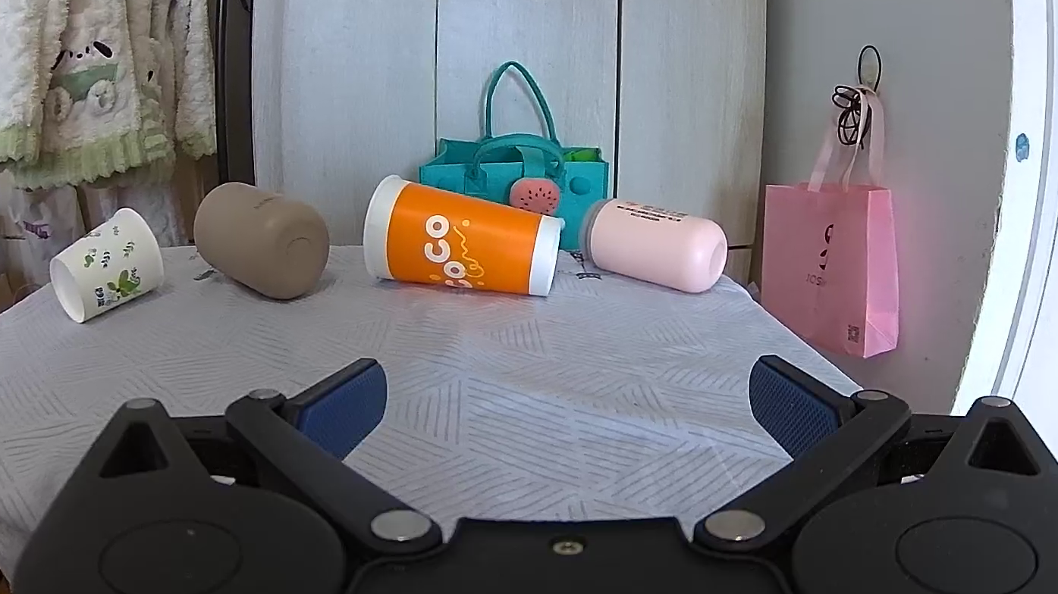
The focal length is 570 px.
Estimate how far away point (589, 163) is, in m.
0.866
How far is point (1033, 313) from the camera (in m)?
0.612
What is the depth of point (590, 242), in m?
0.465
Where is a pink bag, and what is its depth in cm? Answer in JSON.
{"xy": [826, 235], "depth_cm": 88.4}
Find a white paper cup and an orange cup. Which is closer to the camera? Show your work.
White paper cup: pixel (114, 266), depth ≈ 30.9 cm
Orange cup: pixel (426, 235), depth ≈ 38.8 cm
Compare the depths: 30.9 < 38.8
Answer: white paper cup
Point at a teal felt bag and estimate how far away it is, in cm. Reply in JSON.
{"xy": [485, 167], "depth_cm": 83.7}
